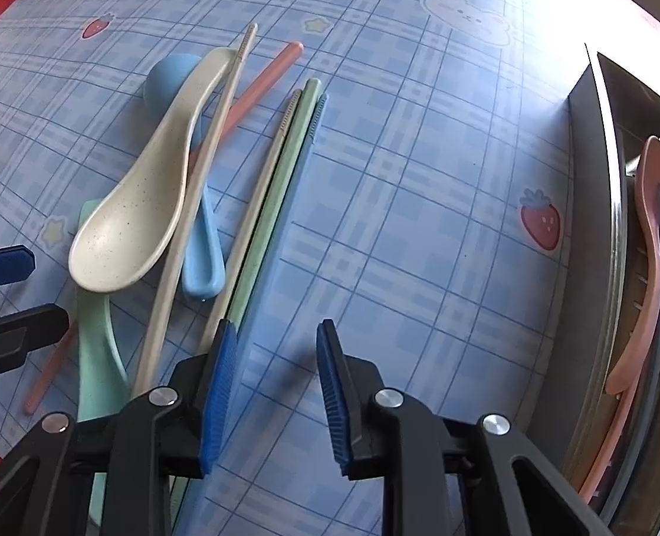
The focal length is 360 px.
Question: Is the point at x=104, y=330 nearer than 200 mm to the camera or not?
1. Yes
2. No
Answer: 1.

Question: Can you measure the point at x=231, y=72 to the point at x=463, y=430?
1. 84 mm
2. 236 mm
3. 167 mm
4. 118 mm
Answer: 3.

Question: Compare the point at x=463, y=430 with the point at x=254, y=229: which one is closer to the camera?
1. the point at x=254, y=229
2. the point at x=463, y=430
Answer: 2.

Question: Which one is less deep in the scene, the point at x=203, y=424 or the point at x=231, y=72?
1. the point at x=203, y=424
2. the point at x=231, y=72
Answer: 1.

